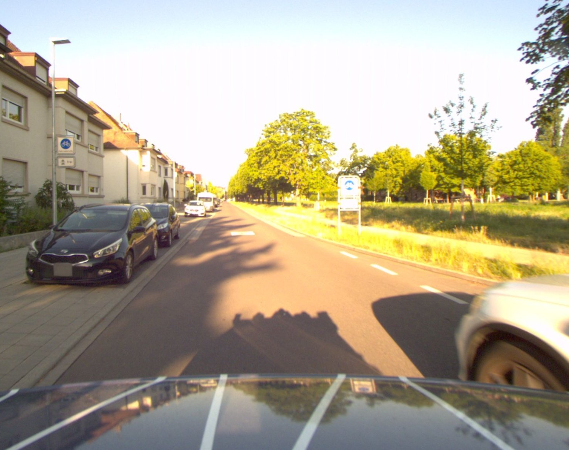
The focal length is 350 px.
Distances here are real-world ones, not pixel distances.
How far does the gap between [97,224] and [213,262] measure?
3.49 metres

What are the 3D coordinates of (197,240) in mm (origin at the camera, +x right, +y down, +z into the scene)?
(-3761, 658, 14287)

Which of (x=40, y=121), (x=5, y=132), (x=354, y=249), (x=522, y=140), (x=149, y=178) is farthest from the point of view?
(x=522, y=140)

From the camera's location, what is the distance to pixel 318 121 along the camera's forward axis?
43.3m

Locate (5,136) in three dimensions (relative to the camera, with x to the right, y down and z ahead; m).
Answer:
(-11.54, -3.62, 12.39)

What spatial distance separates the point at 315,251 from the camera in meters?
10.6

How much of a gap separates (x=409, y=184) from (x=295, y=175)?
38370 millimetres

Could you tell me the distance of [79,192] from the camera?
18.7 m

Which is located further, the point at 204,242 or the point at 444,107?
the point at 444,107

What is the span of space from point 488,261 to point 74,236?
27.2 ft

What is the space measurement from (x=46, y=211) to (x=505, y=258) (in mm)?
14562

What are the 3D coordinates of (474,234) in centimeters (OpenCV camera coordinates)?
(574, 24, 1218)

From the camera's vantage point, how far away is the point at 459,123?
14.1 metres

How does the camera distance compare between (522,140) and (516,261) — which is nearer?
(516,261)

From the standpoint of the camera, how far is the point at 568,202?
39.0 meters

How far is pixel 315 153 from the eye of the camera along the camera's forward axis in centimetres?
4289

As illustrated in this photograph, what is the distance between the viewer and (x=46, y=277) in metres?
5.03

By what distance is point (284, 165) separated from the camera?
43.1 metres

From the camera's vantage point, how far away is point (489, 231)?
1297 centimetres

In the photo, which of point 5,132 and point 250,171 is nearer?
point 5,132

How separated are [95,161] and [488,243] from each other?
73.4ft

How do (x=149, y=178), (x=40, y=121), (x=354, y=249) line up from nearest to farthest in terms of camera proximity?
1. (x=354, y=249)
2. (x=40, y=121)
3. (x=149, y=178)

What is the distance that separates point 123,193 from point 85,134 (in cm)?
1632
